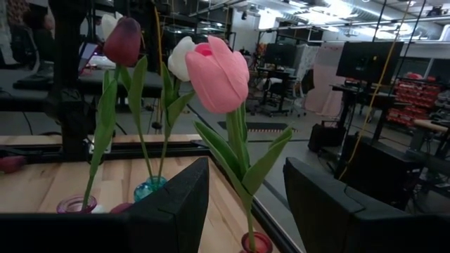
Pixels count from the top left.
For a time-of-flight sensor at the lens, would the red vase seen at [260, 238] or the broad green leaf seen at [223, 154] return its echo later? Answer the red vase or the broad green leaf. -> the red vase
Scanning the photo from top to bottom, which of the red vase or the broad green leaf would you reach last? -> the red vase
